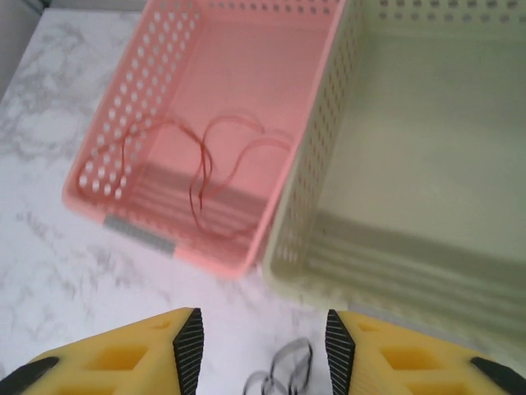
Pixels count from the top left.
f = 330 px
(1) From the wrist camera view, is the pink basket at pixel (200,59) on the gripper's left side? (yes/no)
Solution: yes
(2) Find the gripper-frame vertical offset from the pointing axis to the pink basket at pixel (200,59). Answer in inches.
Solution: up 2.1 inches
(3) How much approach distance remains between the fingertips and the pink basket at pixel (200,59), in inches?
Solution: 14.5 inches
